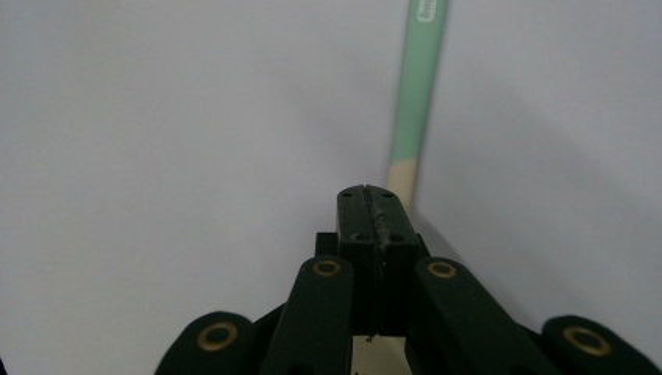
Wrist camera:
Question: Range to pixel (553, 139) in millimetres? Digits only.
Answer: 125

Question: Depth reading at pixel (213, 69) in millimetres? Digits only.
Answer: 151

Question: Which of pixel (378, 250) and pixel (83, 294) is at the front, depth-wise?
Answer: pixel (378, 250)

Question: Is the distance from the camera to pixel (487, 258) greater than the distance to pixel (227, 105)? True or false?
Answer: False

